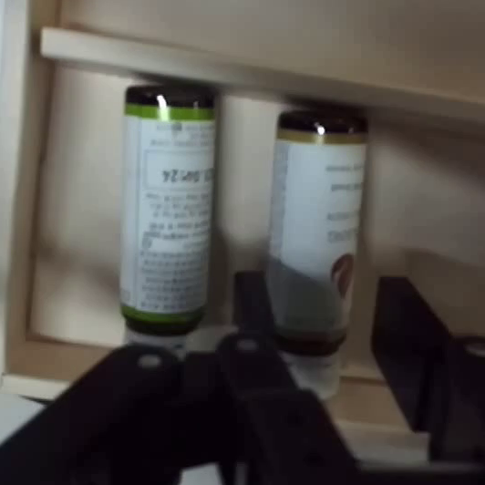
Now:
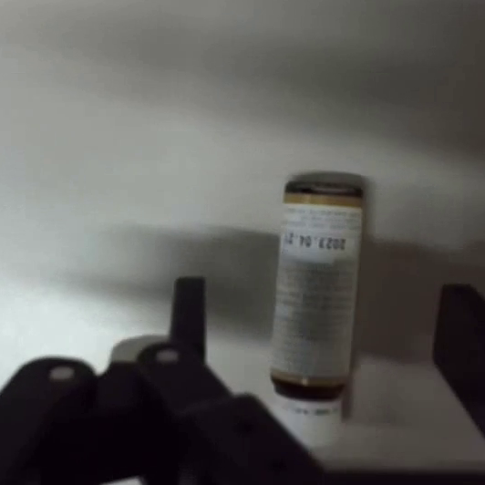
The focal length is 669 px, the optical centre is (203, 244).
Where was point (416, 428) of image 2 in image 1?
out of view
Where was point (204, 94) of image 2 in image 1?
out of view
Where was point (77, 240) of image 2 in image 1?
out of view
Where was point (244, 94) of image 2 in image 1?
out of view
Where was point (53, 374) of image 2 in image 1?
on the gripper
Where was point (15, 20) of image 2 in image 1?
out of view
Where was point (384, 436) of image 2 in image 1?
out of view
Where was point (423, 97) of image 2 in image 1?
out of view
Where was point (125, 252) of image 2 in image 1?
out of view
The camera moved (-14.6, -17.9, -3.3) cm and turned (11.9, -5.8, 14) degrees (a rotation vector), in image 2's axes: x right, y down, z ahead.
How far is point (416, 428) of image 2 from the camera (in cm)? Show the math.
In image 1: out of view, so can't triangulate
Depth ≈ 21.8 cm
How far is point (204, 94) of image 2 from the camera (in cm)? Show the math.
In image 1: out of view, so can't triangulate
Depth ≈ 20.9 cm
